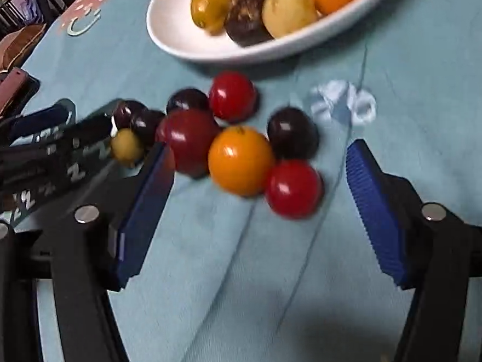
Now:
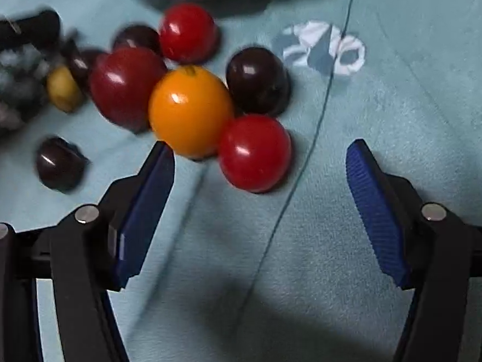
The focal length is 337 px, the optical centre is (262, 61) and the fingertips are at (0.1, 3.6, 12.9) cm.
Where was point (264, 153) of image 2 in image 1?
[299, 189]
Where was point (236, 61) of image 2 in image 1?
[274, 120]
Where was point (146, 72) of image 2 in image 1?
[203, 131]
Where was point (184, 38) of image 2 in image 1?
[231, 102]
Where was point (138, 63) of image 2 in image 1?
[196, 124]
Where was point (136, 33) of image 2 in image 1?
[188, 97]
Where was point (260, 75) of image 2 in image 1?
[295, 130]
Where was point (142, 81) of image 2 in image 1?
[200, 138]
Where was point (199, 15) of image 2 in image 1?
[241, 81]
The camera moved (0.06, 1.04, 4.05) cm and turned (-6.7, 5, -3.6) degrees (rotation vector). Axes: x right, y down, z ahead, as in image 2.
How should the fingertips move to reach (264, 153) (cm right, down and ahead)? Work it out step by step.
In image 1: (299, 189)
Lens distortion: small
With the camera's turn undone = (299, 189) rotated by (6.7, -5, 3.6) degrees = (262, 146)
Parallax in y = 146 - 153 = -7 px, too small to triangulate
Depth ≈ 11.9 cm
Right of the camera ≈ 0.1 cm
Down from the camera ≈ 3.4 cm
Offset = (right, down, depth) - fingertips = (0.1, 3.4, 11.9) - (0.1, 3.6, 12.9) = (0.0, -0.2, -1.0) cm
Between the fingers? yes
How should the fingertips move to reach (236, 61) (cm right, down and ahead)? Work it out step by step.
In image 1: (274, 120)
Lens distortion: small
With the camera's turn undone = (274, 120) rotated by (6.7, -5, 3.6) degrees = (242, 80)
Parallax in y = 80 - 61 = 19 px
Pixels from centre = 80 - 61 = 19 px
Depth = (focal length * move down - pixels from centre * move ahead) / parallax = (337 * 1.04 - 19 * 4.05) / 19 = (350.48 - 76.95) / 19 = 273.53 / 19 = 14.4 cm
Right of the camera = (x - centre x) * depth / focal length = (236 - 262) * 14.4 / 337 = -1.1 cm
Down from the camera = (y - centre y) * depth / focal length = (61 - 61) * 14.4 / 337 = 0.0 cm
Offset = (right, down, depth) - fingertips = (-1.1, 0.0, 14.4) - (0.1, 3.6, 12.9) = (-1.2, -3.6, 1.5) cm
Between the fingers? no
